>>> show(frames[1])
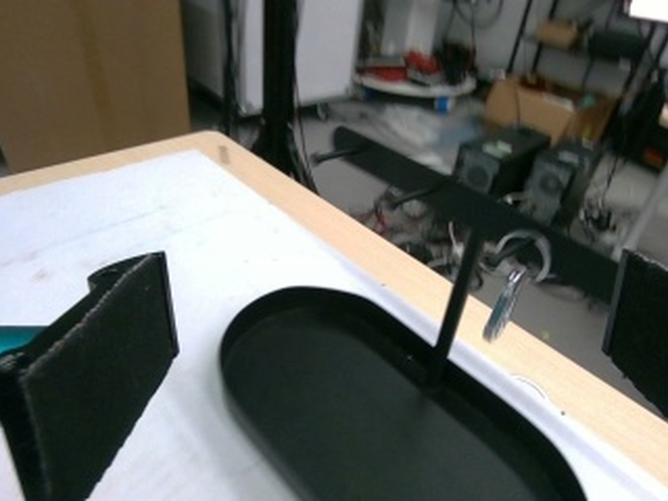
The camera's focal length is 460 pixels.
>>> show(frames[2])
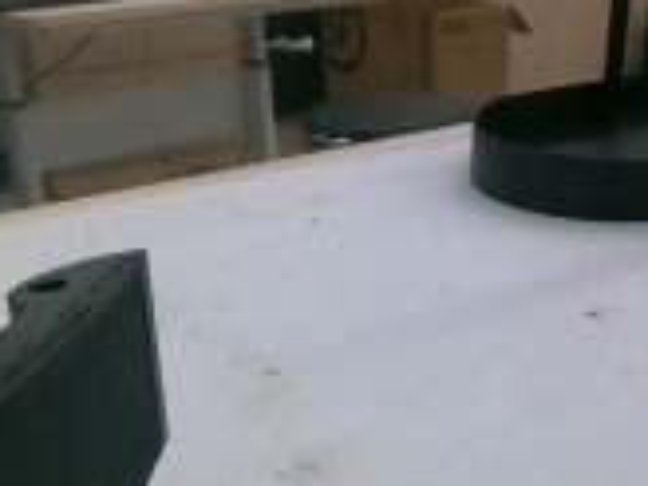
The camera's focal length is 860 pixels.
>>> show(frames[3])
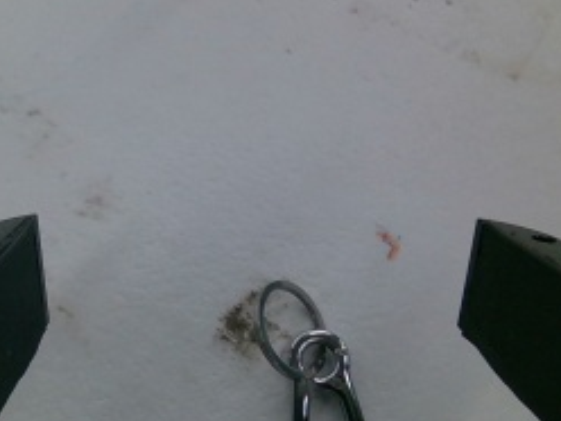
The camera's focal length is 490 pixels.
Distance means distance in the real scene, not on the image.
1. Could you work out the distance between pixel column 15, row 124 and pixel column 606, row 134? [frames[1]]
2.76 m.
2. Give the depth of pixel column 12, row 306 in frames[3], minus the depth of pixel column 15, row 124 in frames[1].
-1.65 m.
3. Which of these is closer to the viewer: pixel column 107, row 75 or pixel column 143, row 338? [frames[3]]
Pixel column 143, row 338.
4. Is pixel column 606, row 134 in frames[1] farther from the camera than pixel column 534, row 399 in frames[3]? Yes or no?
Yes.
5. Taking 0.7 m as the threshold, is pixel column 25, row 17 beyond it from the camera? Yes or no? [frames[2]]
Yes.
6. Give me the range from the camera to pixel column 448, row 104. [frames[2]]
1.53 m.
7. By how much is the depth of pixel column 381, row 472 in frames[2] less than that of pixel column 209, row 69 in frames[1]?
2.11 m.
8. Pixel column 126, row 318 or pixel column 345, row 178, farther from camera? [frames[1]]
Pixel column 345, row 178.
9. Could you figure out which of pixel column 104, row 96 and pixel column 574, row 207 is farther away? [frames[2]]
Pixel column 104, row 96.
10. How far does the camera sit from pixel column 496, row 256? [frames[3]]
0.10 m.
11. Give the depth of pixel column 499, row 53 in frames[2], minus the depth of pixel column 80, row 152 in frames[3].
2.01 m.
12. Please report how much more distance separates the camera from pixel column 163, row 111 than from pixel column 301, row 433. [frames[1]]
1.72 m.
